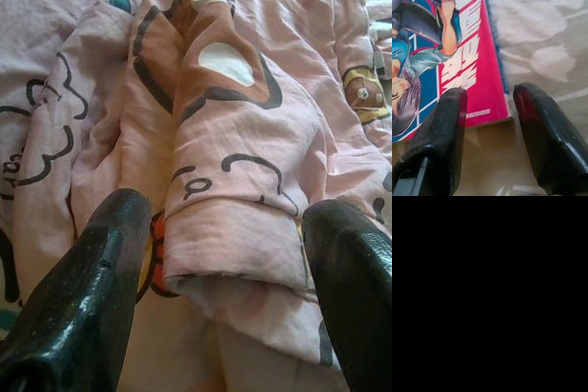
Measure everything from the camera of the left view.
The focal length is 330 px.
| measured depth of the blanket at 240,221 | 6.1 in |
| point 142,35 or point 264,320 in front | point 264,320 |
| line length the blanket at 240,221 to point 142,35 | 8.0 in |
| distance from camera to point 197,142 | 7.2 in |
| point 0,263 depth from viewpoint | 9.6 in |
